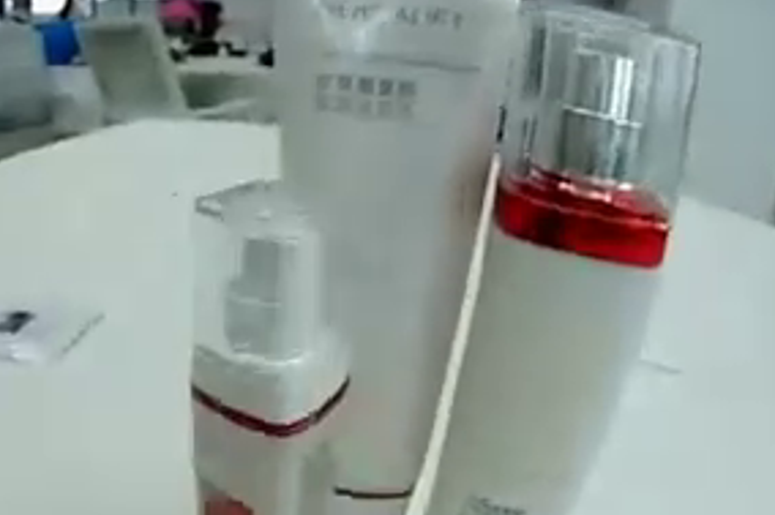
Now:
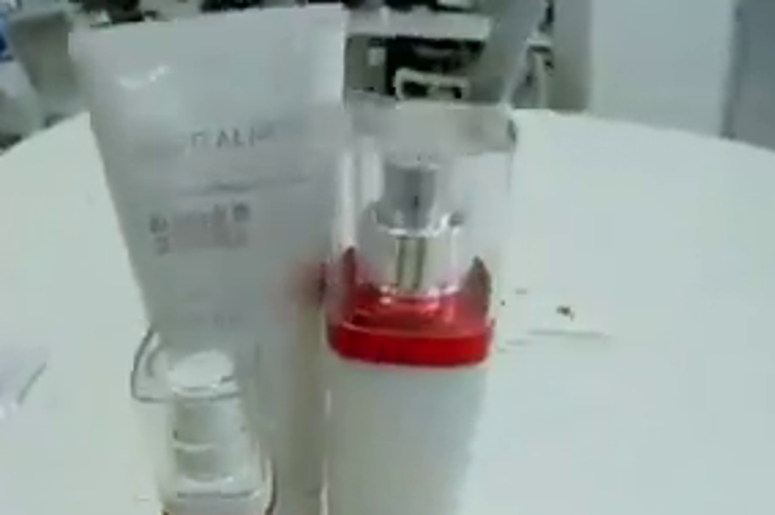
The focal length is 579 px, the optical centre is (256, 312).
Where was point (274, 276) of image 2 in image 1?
[431, 169]
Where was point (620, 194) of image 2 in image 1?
[683, 259]
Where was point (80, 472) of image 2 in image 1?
[123, 425]
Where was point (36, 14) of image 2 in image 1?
[114, 24]
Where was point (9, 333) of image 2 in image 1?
[60, 289]
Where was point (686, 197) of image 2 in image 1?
[744, 271]
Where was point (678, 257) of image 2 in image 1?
[738, 319]
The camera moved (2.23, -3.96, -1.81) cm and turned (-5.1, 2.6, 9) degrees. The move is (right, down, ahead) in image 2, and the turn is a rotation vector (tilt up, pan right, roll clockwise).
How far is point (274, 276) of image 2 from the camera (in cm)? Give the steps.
In image 1: (431, 169)
Lens distortion: too large to triangulate
Depth ≈ 13.0 cm
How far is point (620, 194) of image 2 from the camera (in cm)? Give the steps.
In image 1: (683, 259)
Lens distortion: too large to triangulate
Depth ≈ 48.6 cm
